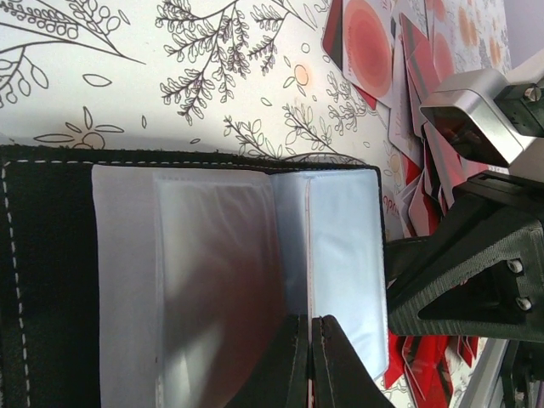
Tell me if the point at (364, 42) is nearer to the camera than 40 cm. yes
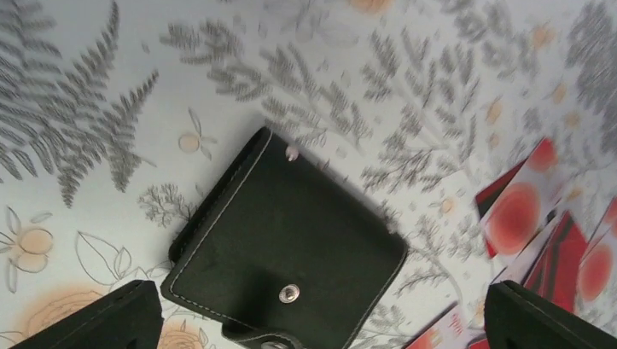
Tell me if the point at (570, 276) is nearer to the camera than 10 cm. no
